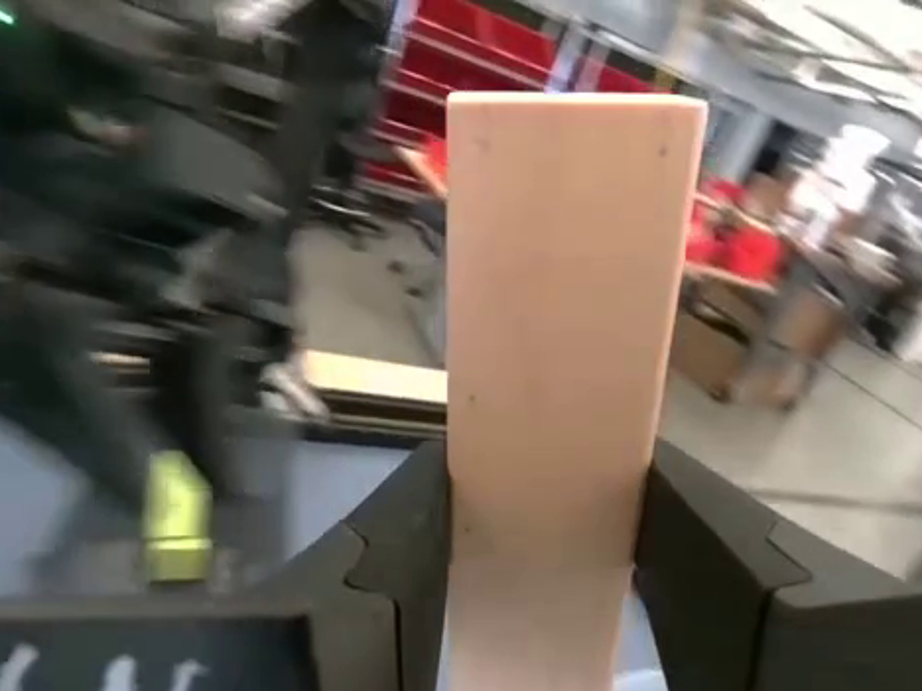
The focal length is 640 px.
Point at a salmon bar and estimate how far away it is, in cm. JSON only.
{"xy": [568, 314], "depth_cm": 8.3}
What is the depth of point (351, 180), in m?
3.81
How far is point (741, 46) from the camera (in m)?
4.43
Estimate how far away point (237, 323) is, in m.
0.29
